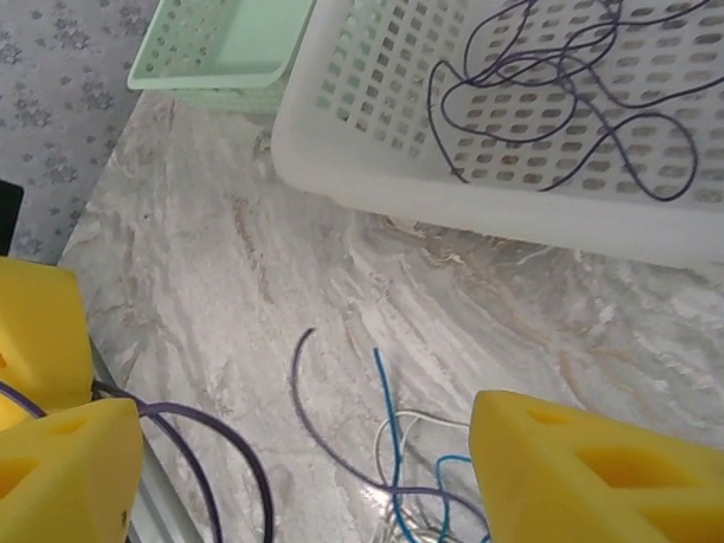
Q: How far must the end effector move forward until its tips are level with the white slotted plastic basket at pixel (355, 143) in mm?
A: The white slotted plastic basket at pixel (355, 143) lies ahead of the gripper tips, along the gripper axis, by 229 millimeters.
Q: what's the side-to-side gap from the fingers to the white slotted plastic basket at pixel (355, 143)
Answer in mm.
A: Laterally, the white slotted plastic basket at pixel (355, 143) lies away from the gripper tips by 32 millimeters right.
